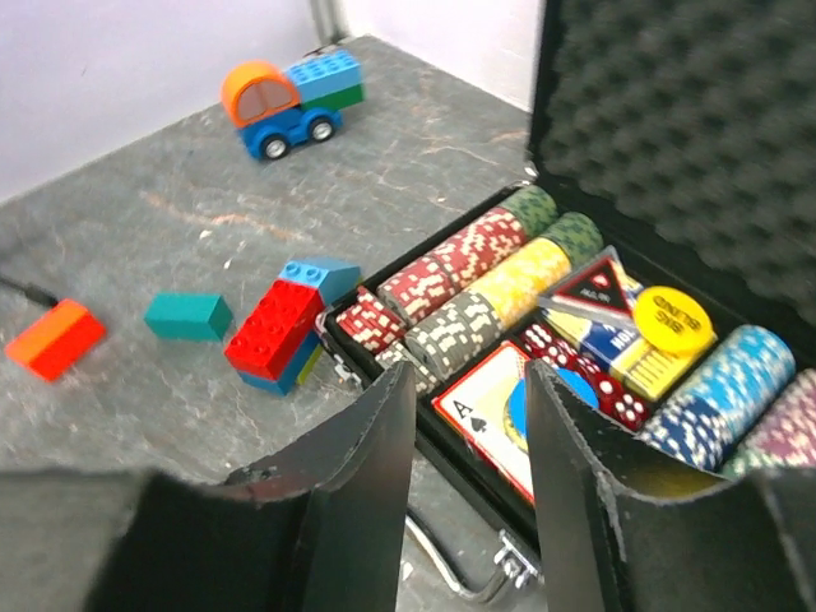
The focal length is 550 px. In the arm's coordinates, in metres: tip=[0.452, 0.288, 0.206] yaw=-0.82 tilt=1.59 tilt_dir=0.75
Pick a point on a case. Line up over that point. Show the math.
Case: at (773, 137)
Going straight down, the gripper lands at: (481, 569)
Error right in the image ≈ 0.161 m
Error up in the image ≈ 0.180 m
Image right, in the arm's axes = (cos(yaw), sin(yaw)) = (cos(-0.82), sin(-0.82)) = (0.682, -0.731)
Image up, in the arm's axes = (-sin(yaw), cos(yaw)) = (0.731, 0.682)
Move = error right · image right + error up · image up = 0.161 · (0.682, -0.731) + 0.180 · (0.731, 0.682) = (0.241, 0.005) m
New position = tip + move = (0.452, 0.288) + (0.241, 0.005) = (0.693, 0.293) m
Length of the move = √(0.241² + 0.005²) = 0.241 m
Already lined up (within 0.02 m)? 0.241 ≥ 0.02, so no
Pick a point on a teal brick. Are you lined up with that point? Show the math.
Teal brick: at (186, 315)
Going straight down, the gripper lands at: (481, 569)
Error right in the image ≈ -0.206 m
Error up in the image ≈ 0.161 m
Image right, in the arm's axes = (cos(yaw), sin(yaw)) = (cos(-0.82), sin(-0.82)) = (0.682, -0.731)
Image up, in the arm's axes = (-sin(yaw), cos(yaw)) = (0.731, 0.682)
Move = error right · image right + error up · image up = -0.206 · (0.682, -0.731) + 0.161 · (0.731, 0.682) = (-0.023, 0.260) m
New position = tip + move = (0.452, 0.288) + (-0.023, 0.260) = (0.429, 0.548) m
Length of the move = √((-0.023)² + 0.260²) = 0.261 m
Lined up (within 0.02 m)? 0.261 ≥ 0.02, so no
